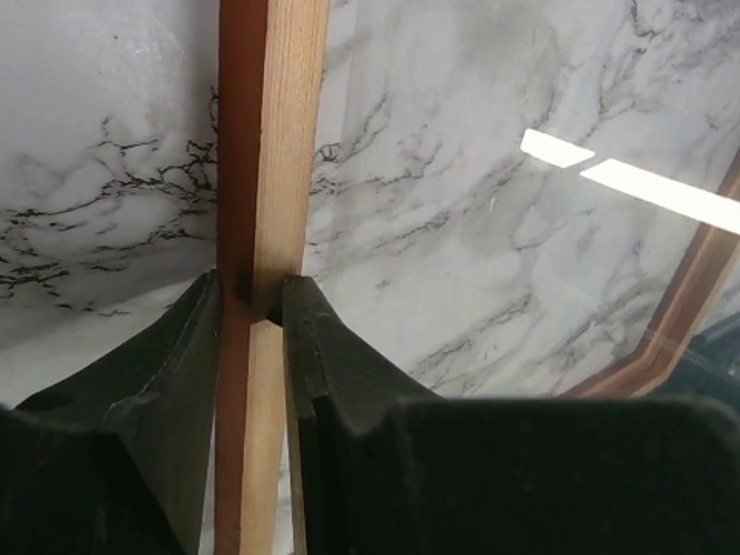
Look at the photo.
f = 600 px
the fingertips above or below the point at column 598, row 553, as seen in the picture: above
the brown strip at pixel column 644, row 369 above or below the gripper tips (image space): below
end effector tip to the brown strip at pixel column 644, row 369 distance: 39.0 cm
